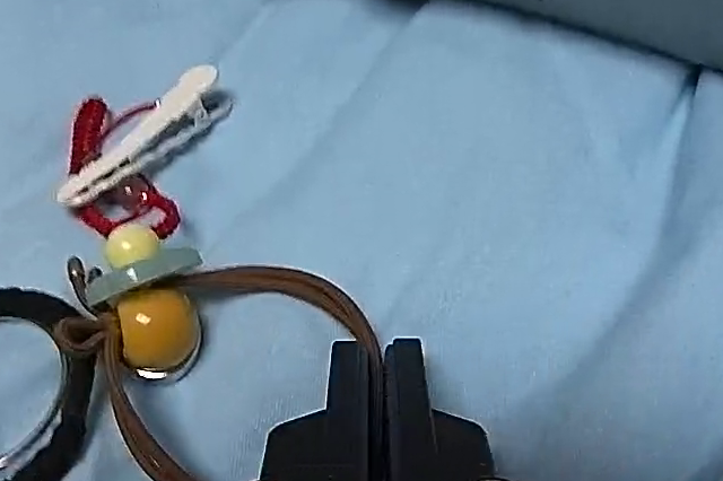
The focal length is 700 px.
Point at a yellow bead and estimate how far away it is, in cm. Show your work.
Position in the image: (158, 322)
Endpoints: (152, 288), (166, 371)
Apparent size = sqrt((166 - 152)**2 + (371 - 288)**2) = 84 px
Actual size ~ 1.6 cm
Depth = focal length * actual size / apparent size = 700 * 1.6 / 84 = 13.3 cm
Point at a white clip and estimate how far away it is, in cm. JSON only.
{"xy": [189, 108], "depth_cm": 17.5}
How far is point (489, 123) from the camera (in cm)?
16.0
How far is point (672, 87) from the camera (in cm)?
16.4
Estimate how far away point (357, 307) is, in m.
0.127
